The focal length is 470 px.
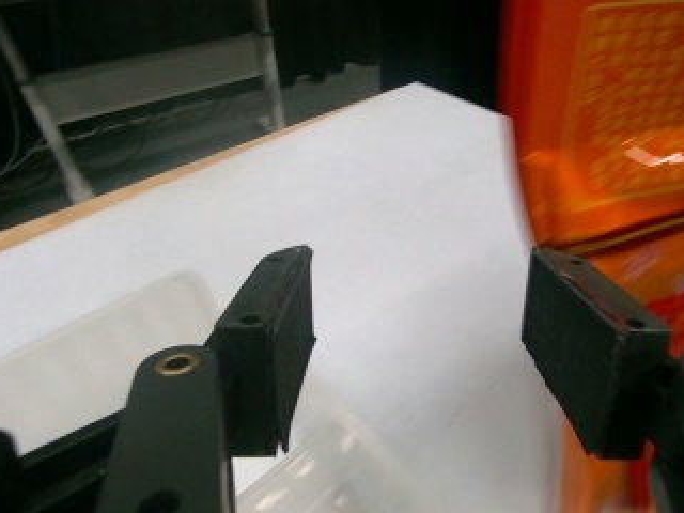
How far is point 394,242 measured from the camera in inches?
14.64

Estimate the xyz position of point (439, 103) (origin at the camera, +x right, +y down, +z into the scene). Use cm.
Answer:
(11.9, -18.6, 55.8)

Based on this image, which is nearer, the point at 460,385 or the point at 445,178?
the point at 460,385

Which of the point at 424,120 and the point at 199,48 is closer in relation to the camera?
the point at 424,120

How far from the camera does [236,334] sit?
72 mm

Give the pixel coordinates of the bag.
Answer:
[672,129]

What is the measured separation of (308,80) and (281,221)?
2.029 m

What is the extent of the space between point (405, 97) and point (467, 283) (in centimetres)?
32.5

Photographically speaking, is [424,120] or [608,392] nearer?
[608,392]

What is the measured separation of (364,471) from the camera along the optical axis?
240mm

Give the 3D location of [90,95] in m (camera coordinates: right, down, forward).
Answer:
(-0.798, -0.515, 1.531)

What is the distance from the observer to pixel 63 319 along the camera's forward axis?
0.329 m

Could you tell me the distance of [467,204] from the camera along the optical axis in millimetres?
407

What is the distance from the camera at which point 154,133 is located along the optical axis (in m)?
1.966

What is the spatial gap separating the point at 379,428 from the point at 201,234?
223 millimetres

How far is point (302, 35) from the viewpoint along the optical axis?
81.44 inches

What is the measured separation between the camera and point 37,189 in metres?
1.653

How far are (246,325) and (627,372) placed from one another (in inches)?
2.31
